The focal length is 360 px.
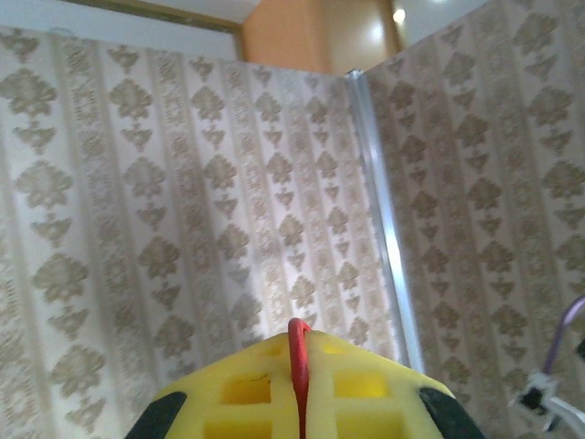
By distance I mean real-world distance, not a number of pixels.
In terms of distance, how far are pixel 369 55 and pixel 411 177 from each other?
1658mm

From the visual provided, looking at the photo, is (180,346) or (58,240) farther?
(180,346)

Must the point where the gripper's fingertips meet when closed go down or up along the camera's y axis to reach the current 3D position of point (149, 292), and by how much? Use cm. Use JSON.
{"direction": "down", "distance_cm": 8.3}

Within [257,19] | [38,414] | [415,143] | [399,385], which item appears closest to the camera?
[399,385]

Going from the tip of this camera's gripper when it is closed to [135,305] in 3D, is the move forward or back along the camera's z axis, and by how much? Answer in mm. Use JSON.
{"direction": "forward", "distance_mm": 469}

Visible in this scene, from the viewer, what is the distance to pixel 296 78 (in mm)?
832

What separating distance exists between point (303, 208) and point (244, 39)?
2.25 metres

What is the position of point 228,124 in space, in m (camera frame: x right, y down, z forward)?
(-0.133, -0.189, 0.707)

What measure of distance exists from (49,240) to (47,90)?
0.740 feet

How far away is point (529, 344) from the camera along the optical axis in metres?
0.71

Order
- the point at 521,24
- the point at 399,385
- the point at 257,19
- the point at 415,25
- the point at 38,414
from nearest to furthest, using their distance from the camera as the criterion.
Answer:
1. the point at 399,385
2. the point at 38,414
3. the point at 521,24
4. the point at 415,25
5. the point at 257,19

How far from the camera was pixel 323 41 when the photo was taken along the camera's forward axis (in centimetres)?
214.0

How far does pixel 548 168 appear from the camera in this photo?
0.64 m

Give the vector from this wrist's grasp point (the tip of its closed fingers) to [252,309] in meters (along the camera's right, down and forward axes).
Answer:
(-0.085, 0.138, 0.594)

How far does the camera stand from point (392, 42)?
221.5 cm

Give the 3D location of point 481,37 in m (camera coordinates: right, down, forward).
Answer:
(0.372, -0.365, 0.706)

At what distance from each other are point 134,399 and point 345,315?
467 millimetres

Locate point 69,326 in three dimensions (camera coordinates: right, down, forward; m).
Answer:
(-0.325, 0.153, 0.505)

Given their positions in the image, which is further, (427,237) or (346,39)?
(346,39)

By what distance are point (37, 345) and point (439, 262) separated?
30.75 inches

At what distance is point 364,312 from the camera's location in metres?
0.87

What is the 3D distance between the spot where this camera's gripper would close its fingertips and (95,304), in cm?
53.7

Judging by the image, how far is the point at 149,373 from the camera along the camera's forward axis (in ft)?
1.84

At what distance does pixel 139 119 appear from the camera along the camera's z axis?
60.2 centimetres

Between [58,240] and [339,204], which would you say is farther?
[339,204]

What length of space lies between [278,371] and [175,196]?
594 millimetres

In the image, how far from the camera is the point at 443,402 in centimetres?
5.9
